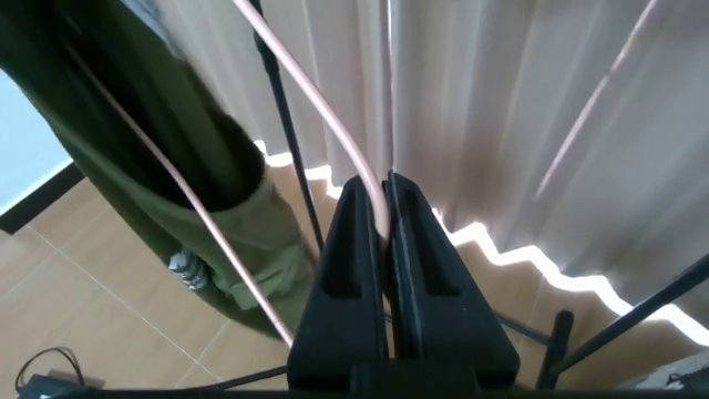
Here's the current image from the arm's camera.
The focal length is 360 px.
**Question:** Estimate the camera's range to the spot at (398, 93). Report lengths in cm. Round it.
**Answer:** Roughly 88 cm from the viewpoint.

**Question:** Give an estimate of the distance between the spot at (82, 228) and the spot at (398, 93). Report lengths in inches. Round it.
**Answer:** Around 55 in.

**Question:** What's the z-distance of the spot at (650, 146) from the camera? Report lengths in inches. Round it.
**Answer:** That's 28 in.

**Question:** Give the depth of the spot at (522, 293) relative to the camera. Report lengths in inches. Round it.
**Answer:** About 44 in from the camera.

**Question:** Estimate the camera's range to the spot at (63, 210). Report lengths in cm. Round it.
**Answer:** The spot at (63, 210) sits about 152 cm away.

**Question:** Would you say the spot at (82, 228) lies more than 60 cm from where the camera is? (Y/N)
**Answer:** Y.

